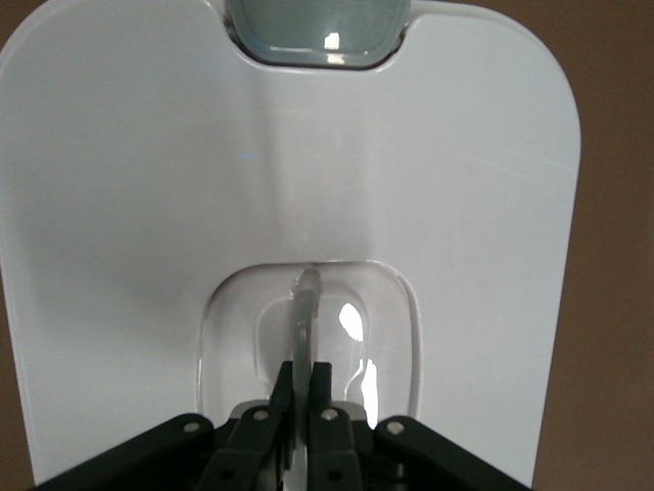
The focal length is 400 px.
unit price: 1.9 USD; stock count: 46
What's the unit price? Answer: 1.9 USD
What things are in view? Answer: A white lid with a clear handle, a grey-green piece at its edge, a black gripper and a brown surface are in view.
What's the camera depth reading for the point at (384, 310)? Roughly is fine. Answer: 247 mm.
Note to self: check how much farther the point at (564, 347) is from the camera than the point at (127, 59). Roughly is fine. Answer: 151 mm.
Tell me the distance from the viewpoint to the lid seen at (133, 206). Roughly is fine. Answer: 211 mm.
Estimate the camera's range to the point at (378, 252). Roughly is fine. Answer: 242 mm.
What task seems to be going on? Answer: The gripper seems to be grasping the clear handle on a white lid, perhaps to lift it.
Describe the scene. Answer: A black robotic gripper reaches in from the bottom of the view and closes around a clear handle on a glossy white lid. A grey-green piece sits in a notch at the lid's far edge. The surface around it is plain brown.
